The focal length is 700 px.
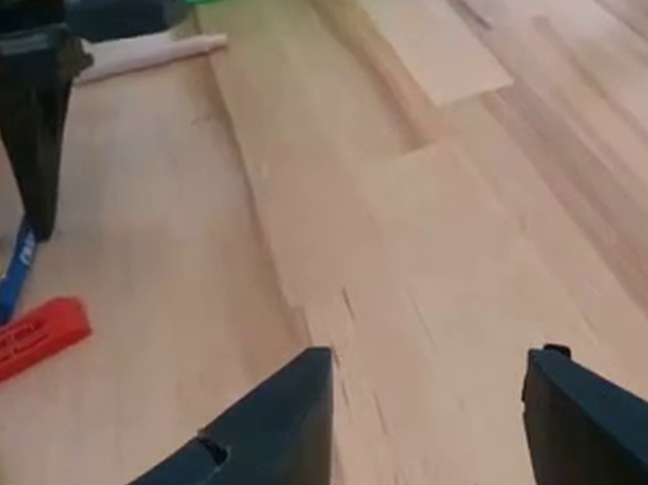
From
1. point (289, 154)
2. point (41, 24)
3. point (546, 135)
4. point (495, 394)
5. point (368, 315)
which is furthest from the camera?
point (289, 154)

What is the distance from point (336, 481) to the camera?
0.670ft

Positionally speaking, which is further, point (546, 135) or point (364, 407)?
point (546, 135)

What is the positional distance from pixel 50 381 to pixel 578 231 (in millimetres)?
200

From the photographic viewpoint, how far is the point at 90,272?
29.0cm

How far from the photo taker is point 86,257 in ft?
0.97

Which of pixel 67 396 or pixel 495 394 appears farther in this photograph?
pixel 67 396

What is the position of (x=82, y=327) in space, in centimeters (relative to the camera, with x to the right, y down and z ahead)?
(-8.8, 3.2, 26.1)

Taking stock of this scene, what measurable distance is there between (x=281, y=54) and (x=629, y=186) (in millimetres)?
204

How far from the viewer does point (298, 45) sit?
0.39m

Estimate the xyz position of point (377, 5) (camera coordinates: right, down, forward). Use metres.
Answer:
(0.032, -0.139, 0.408)

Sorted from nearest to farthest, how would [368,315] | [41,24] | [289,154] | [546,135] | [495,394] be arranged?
[495,394] → [368,315] → [41,24] → [546,135] → [289,154]

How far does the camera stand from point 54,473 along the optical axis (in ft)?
0.74

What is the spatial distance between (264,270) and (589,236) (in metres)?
0.12

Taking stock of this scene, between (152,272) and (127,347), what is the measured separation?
37 millimetres

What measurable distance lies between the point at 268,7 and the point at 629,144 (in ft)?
0.79

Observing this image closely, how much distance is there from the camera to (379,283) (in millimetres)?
256

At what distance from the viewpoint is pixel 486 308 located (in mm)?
239

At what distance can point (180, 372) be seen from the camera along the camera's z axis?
24.4cm

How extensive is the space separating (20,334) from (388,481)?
0.491 feet

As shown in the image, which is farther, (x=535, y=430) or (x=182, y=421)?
(x=182, y=421)

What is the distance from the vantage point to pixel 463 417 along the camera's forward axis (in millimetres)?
211

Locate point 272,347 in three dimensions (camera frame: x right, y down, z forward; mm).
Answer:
(-17, 37, 244)
